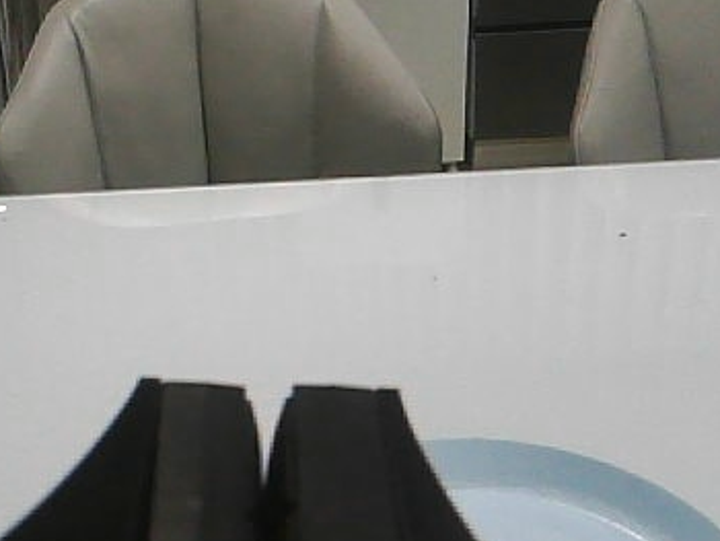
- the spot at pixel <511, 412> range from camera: 533 millimetres.
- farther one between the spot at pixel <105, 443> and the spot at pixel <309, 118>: The spot at pixel <309, 118>.
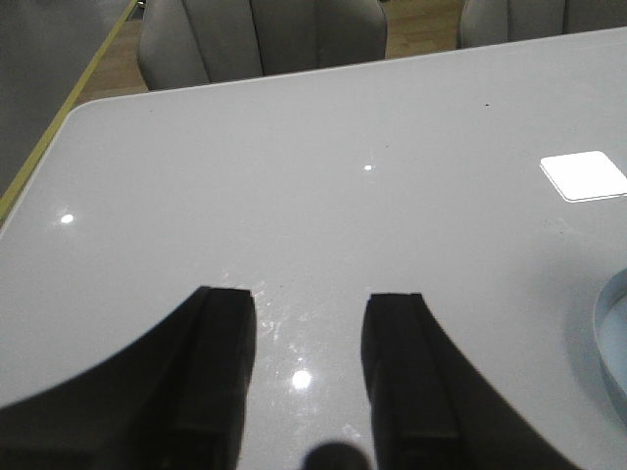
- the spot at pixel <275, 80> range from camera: 802 millimetres.
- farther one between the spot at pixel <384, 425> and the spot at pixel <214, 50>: The spot at pixel <214, 50>.
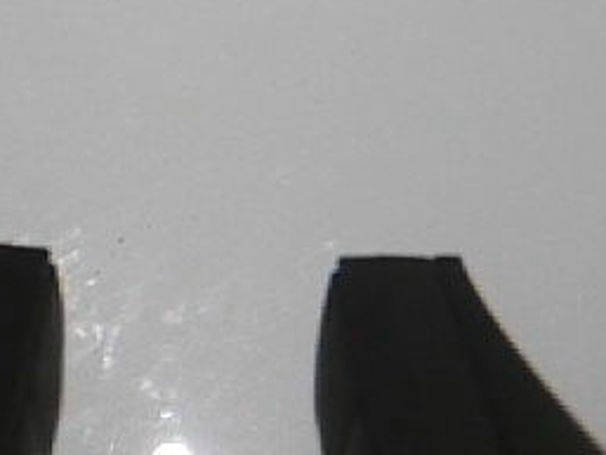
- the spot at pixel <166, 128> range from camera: 506 millimetres.
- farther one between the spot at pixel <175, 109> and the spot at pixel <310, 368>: The spot at pixel <175, 109>.
